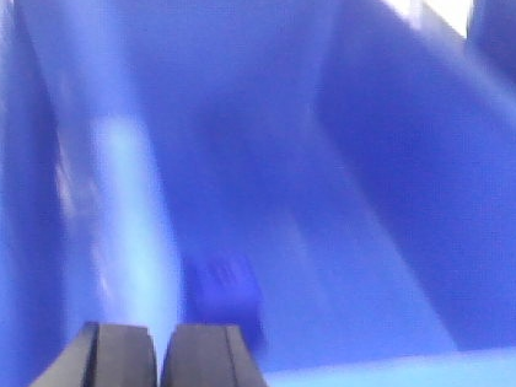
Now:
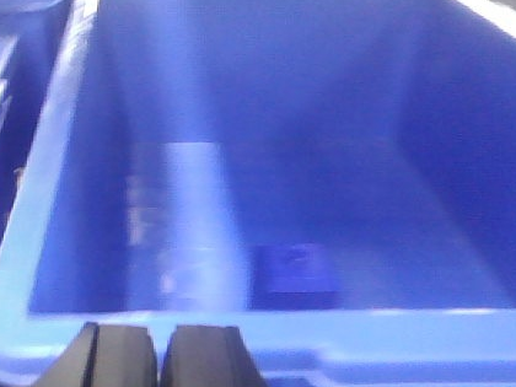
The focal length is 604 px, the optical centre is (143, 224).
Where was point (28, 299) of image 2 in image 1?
out of view
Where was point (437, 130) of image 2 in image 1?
[352, 112]
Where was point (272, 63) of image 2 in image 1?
[193, 45]
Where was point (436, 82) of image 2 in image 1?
[351, 64]
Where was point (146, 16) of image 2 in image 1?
[63, 2]
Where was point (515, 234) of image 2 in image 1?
[422, 220]
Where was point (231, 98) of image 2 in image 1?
[155, 82]
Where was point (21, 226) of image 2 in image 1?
out of view
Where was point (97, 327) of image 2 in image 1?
on the gripper
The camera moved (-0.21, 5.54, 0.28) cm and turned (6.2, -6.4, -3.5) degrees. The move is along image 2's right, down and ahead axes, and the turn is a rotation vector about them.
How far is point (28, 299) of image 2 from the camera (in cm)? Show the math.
In image 1: out of view, so can't triangulate
Depth ~ 22.9 cm
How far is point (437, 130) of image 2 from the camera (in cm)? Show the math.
In image 1: (352, 112)
Lens distortion: small
With the camera's turn undone = (352, 112) rotated by (-6.2, 6.4, 3.5) degrees = (432, 190)
Parallax in y = 190 - 130 = 60 px
Pixels from centre = 190 - 224 = -34 px
Depth = (focal length * move down - pixels from centre * move ahead) / parallax = (604 * 5.54 - (-34) * 0.28) / 60 = (3346.16 - (-9.52)) / 60 = 3355.68 / 60 = 55.9 cm
